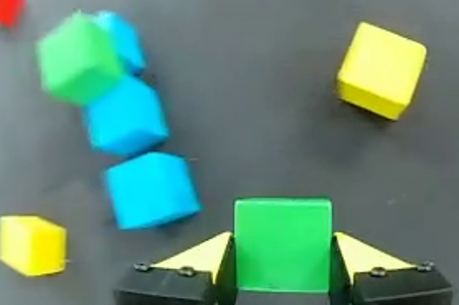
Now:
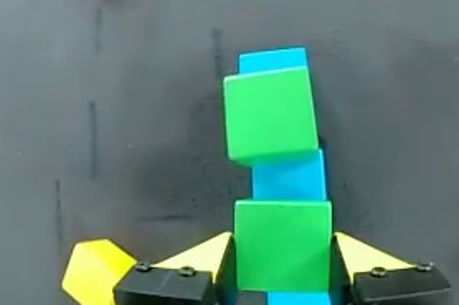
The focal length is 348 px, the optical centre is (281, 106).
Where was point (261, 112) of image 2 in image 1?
[63, 56]
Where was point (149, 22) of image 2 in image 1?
[33, 44]
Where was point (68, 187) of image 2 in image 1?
[4, 187]
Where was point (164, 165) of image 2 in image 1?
[56, 141]
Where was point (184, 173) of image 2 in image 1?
[68, 142]
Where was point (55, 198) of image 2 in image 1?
out of view
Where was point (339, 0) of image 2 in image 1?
out of view
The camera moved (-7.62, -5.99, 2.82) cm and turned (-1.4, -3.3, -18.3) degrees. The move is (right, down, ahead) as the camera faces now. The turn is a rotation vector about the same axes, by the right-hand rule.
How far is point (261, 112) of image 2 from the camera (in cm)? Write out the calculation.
Match in image 1: (63, 56)
Lens distortion: too large to triangulate
Estimated depth ≈ 11.8 cm
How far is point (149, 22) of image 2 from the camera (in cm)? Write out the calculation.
Match in image 1: (33, 44)
Lens distortion: too large to triangulate
Estimated depth ≈ 20.4 cm
